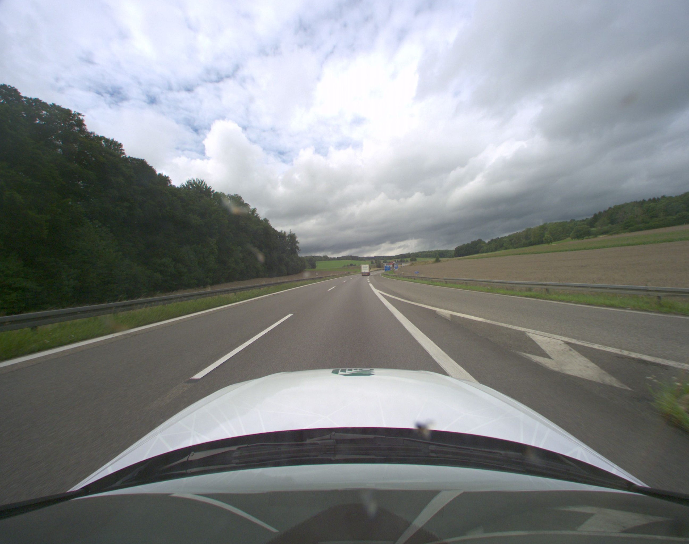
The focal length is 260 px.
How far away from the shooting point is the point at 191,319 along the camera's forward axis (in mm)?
8831

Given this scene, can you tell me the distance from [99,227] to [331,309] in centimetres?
5847

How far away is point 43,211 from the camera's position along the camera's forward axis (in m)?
36.2

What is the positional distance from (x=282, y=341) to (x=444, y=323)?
455 centimetres

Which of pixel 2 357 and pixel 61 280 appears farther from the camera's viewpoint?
pixel 61 280

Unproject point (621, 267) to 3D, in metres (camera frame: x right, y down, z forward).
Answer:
(33.95, -0.37, 32.11)

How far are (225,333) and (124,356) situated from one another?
2.10 m

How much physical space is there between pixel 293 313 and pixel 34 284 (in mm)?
45779

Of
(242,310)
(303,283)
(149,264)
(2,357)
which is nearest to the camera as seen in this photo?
(2,357)

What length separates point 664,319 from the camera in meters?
7.05

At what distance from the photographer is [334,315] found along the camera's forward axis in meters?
9.10

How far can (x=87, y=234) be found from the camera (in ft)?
134

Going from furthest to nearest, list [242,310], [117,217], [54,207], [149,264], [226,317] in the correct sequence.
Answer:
[149,264], [117,217], [54,207], [242,310], [226,317]

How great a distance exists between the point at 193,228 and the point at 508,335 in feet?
250

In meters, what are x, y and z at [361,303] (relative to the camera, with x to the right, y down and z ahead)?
(0.60, 1.59, 12.70)

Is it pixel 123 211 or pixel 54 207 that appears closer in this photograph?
pixel 54 207

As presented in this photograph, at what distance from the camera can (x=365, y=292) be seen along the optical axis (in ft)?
62.7

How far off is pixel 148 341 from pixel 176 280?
64469mm

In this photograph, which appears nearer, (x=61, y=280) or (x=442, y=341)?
(x=442, y=341)

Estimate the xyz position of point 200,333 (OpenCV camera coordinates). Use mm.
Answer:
(-3810, 1603, 6607)

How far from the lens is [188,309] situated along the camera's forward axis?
10.2 metres

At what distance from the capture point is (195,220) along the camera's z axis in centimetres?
6771

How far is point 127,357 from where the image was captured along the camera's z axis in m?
4.76
